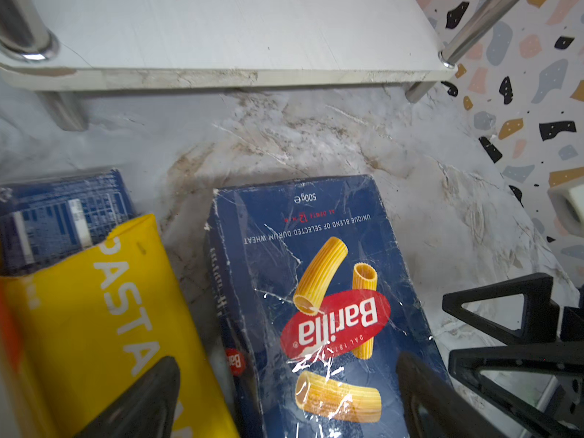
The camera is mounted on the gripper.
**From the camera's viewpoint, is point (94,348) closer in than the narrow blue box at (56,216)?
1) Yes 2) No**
1

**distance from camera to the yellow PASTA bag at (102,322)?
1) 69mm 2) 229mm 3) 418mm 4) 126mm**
4

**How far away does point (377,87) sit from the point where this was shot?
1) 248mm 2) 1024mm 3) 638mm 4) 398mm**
4

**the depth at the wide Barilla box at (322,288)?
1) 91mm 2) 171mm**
2

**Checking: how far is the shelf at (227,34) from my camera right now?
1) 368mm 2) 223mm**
2

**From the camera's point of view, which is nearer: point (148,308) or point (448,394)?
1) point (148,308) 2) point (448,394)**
2

